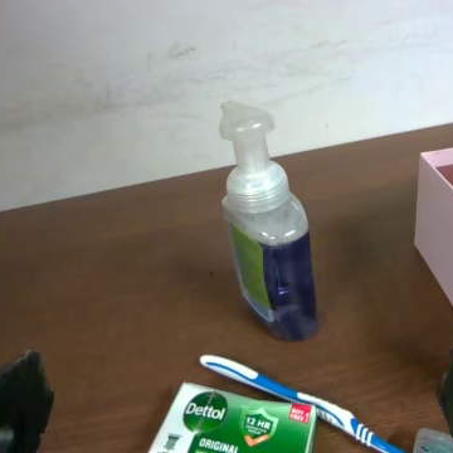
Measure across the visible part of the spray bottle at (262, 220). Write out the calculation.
Real size ≈ 5.0 cm
Endpoints: (229, 228), (303, 212)
Size in pixels = √((303 − 229)² + (228 − 212)²) = 76 px
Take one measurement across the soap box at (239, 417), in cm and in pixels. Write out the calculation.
Real size ≈ 8.9 cm
Endpoints: (165, 417), (316, 417)
Size in pixels = 316 − 165 = 151 px
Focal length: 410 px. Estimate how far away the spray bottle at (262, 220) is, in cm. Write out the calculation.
Distance from the camera = focal length × real size / size in pixels = 410 × 5.0 / 76 = 27.0 cm
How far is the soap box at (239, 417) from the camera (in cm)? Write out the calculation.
Distance from the camera = focal length × real size / size in pixels = 410 × 8.9 / 151 = 24.2 cm
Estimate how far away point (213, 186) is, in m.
0.576
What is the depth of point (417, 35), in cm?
55.1
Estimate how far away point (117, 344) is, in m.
0.349
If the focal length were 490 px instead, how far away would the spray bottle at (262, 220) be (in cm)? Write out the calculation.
Distance from the camera = focal length × real size / size in pixels = 490 × 5.0 / 76 = 32.2 cm
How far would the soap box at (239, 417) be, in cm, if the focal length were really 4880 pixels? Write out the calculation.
Distance from the camera = focal length × real size / size in pixels = 4880 × 8.9 / 151 = 287.6 cm
